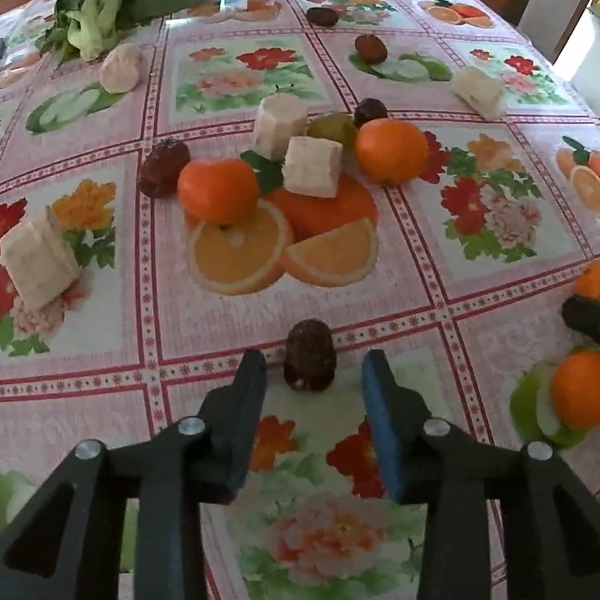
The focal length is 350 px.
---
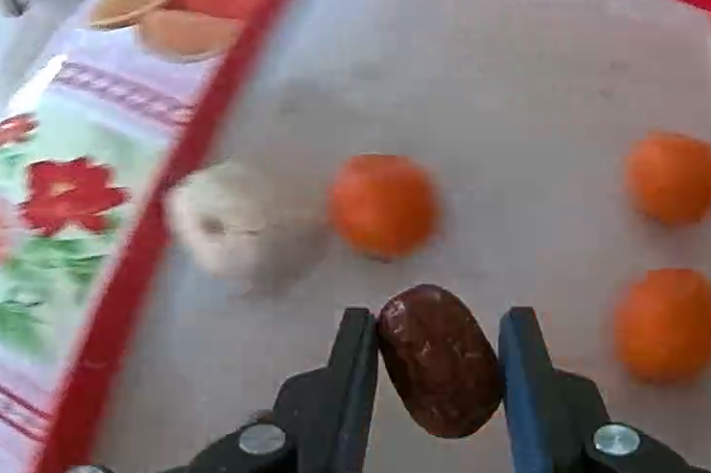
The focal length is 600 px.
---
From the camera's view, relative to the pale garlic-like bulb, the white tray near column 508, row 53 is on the right.
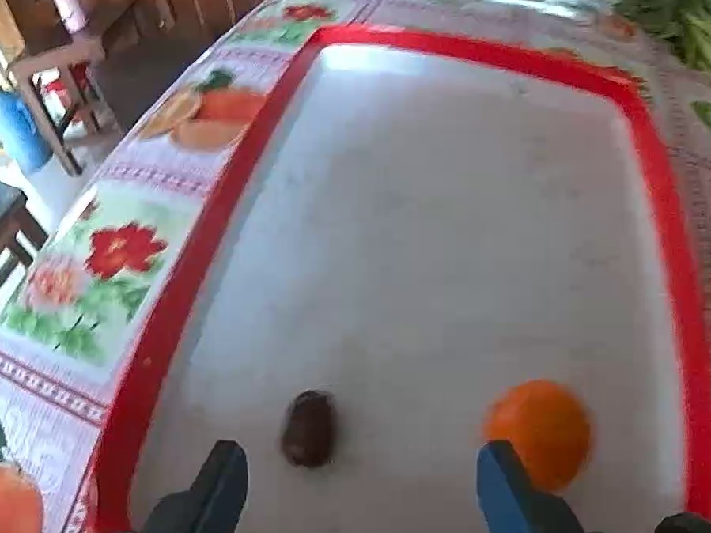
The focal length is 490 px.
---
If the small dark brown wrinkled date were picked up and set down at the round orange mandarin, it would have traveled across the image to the right.
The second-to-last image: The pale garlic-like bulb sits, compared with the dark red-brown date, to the left in the photo.
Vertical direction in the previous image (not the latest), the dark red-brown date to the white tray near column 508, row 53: up.
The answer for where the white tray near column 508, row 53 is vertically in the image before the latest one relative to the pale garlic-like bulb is up.
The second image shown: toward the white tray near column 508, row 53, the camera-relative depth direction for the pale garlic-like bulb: farther
